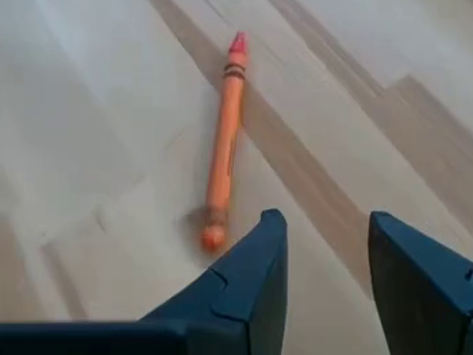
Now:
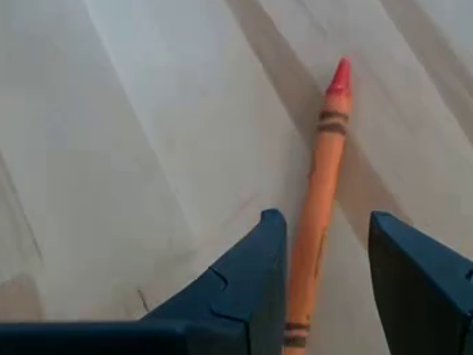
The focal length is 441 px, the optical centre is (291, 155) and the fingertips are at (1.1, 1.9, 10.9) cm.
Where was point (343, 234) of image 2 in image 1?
[247, 148]
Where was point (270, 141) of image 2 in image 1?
[189, 90]
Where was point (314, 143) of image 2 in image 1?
[221, 87]
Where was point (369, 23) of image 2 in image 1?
[255, 7]
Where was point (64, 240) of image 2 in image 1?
[34, 184]
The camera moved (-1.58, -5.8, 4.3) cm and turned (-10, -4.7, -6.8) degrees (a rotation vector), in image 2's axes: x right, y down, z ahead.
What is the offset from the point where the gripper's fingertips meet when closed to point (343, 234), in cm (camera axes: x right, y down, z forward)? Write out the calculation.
Same point in image 1: (247, 148)
Lens distortion: small
Corrected for the turn = (247, 148) rotated by (10, 4.7, 6.8) degrees = (289, 67)
Shift in y = 67 - 234 = -167 px
Pixels from centre = 67 - 155 = -88 px
Depth = (focal length * move down - pixels from centre * move ahead) / shift = (441 * (-5.8) - (-88) * 4.3) / (-167) = (-2557.8 - (-378.4)) / (-167) = -2179.4 / (-167) = 13.1 cm
Right of the camera = (x - centre x) * depth / focal length = (343 - 291) * 13.1 / 441 = 1.5 cm
Down from the camera = (y - centre y) * depth / focal length = (234 - 155) * 13.1 / 441 = 2.3 cm
Offset = (right, down, depth) - fingertips = (1.5, 2.3, 13.1) - (1.1, 1.9, 10.9) = (0.4, 0.4, 2.2) cm
If I closed now, would that point be between the fingertips? no
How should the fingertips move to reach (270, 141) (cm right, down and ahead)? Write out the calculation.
Same point in image 1: (189, 90)
Lens distortion: small
Corrected for the turn = (189, 90) rotated by (10, 4.7, 6.8) degrees = (236, 0)
Shift in y = 0 - 141 = -141 px
Pixels from centre = 0 - 155 = -155 px
Depth = (focal length * move down - pixels from centre * move ahead) / shift = (441 * (-5.8) - (-155) * 4.3) / (-141) = (-2557.8 - (-666.5)) / (-141) = -1891.3 / (-141) = 13.4 cm
Right of the camera = (x - centre x) * depth / focal length = (270 - 291) * 13.4 / 441 = -0.6 cm
Down from the camera = (y - centre y) * depth / focal length = (141 - 155) * 13.4 / 441 = -0.4 cm
Offset = (right, down, depth) - fingertips = (-0.6, -0.4, 13.4) - (1.1, 1.9, 10.9) = (-1.7, -2.3, 2.5) cm
If I closed now, would that point be between the fingertips? no
